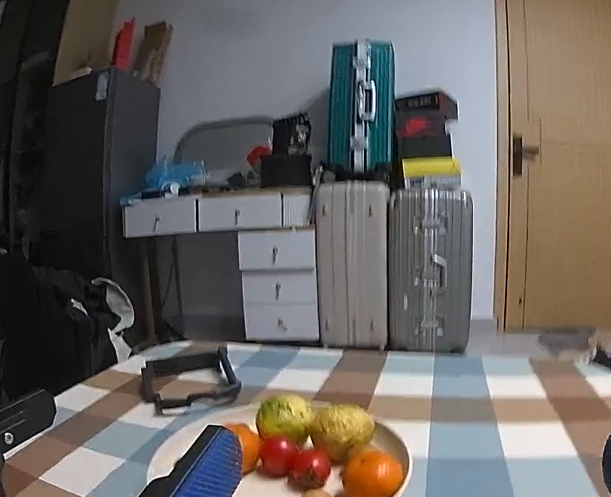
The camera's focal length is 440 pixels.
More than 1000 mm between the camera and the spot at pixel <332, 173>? Yes.
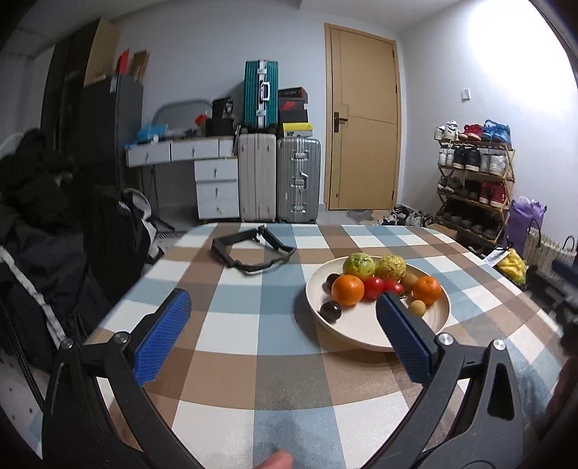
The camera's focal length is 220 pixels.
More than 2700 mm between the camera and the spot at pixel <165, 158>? No.
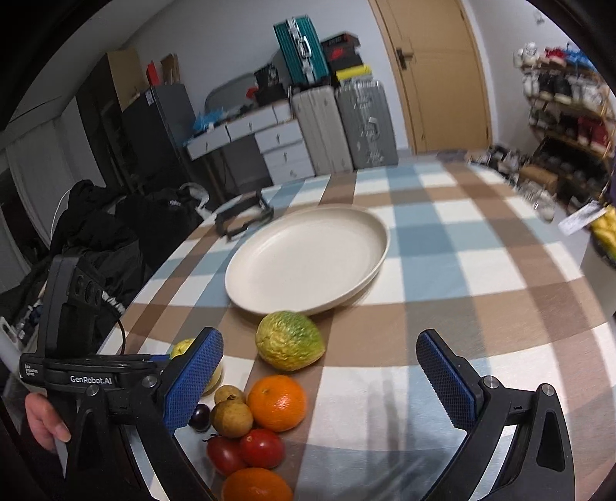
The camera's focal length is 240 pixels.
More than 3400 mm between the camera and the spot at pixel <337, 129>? No.
